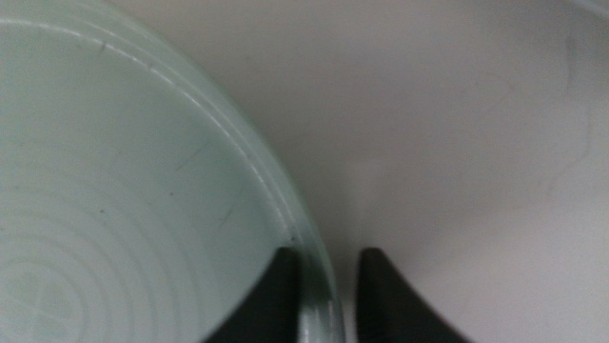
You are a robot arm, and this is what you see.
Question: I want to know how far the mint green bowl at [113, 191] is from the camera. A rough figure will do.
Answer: About 0.12 meters.

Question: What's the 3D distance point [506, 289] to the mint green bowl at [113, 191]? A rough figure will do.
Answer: About 0.11 meters.

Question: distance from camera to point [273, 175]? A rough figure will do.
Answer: About 0.12 meters.

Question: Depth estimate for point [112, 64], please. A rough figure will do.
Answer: About 0.12 meters.

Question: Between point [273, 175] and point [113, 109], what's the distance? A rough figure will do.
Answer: About 0.05 meters.

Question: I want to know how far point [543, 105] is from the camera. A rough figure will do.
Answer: About 0.11 meters.

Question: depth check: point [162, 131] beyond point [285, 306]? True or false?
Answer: True.

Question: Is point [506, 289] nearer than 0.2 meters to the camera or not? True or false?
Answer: True.

